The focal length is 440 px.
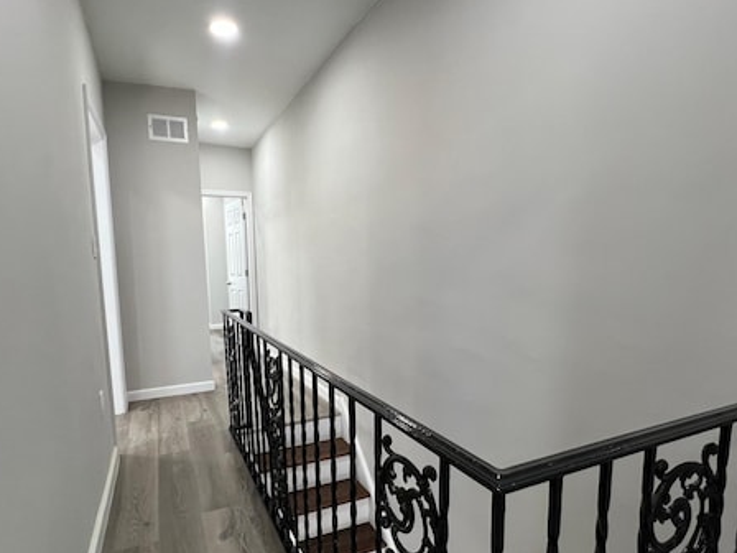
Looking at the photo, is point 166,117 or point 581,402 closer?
point 581,402

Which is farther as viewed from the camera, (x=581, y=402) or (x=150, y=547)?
(x=150, y=547)

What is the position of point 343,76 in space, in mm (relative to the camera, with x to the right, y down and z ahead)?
(-193, -1376, 3266)

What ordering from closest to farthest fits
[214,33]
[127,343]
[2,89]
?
[2,89]
[214,33]
[127,343]

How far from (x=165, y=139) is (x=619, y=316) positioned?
388cm

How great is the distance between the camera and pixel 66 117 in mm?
2049

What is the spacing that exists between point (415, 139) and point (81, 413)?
2078 millimetres

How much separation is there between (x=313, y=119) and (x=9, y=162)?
9.33 ft

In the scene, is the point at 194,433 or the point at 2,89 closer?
the point at 2,89

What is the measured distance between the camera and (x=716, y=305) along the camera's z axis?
1243 mm

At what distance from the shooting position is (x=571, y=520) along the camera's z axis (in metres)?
1.61

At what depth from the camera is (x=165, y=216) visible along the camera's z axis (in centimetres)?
401

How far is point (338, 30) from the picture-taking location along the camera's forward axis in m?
3.12

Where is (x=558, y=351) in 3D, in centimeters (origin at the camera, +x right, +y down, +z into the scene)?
(70, 28, 166)

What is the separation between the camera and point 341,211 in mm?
3312

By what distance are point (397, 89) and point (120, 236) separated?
2.72 m

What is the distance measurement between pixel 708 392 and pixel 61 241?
2224 millimetres

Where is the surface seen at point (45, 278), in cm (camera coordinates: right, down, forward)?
(-106, 1, 139)

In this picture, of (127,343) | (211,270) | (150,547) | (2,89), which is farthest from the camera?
(211,270)

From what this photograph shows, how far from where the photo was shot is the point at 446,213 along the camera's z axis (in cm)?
223

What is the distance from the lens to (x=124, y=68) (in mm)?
3577

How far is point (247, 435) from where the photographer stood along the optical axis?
265 centimetres

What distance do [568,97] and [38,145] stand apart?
1.81 m
